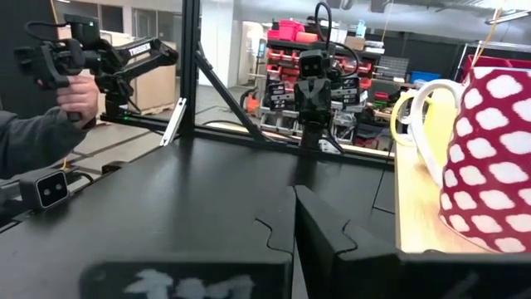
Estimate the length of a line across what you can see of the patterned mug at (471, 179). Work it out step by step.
Physical span ≈ 10.7 cm
Edge pixels: (471, 71), (471, 241)
Span in the image = 241 - 71 = 170 px
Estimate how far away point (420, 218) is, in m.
0.193
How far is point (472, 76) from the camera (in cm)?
16.2
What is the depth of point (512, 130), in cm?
13.8
